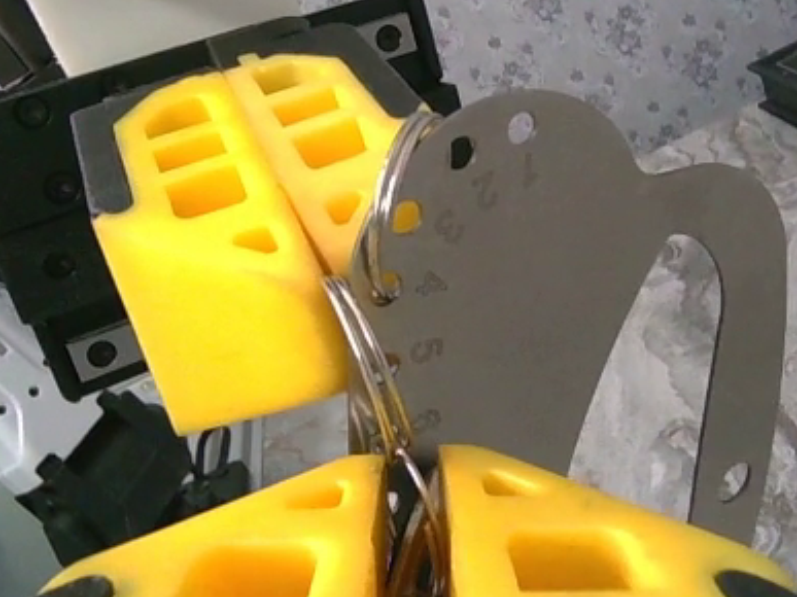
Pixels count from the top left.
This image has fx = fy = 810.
**Question:** Is the metal plate at [536, 243] higher or lower than the gripper's aim point in the wrist camera, and by what distance, in mm? Count up as positive.
**Answer:** 18

